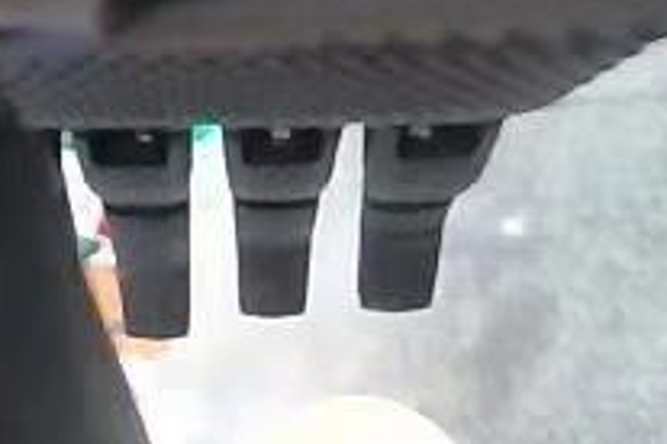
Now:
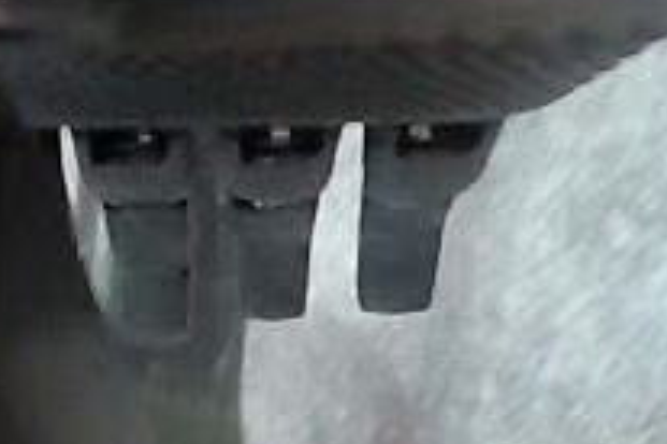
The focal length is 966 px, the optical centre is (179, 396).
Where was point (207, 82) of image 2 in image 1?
on the gripper
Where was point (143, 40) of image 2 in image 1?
on the gripper
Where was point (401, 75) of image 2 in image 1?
on the gripper
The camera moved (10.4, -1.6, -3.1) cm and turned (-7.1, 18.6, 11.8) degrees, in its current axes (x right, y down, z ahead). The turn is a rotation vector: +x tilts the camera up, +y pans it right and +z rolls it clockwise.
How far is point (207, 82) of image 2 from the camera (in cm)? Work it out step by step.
In image 1: it moves with the camera, so can't triangulate
Depth ~ 6.8 cm
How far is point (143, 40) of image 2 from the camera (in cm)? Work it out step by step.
In image 1: it moves with the camera, so can't triangulate
Depth ~ 5.7 cm
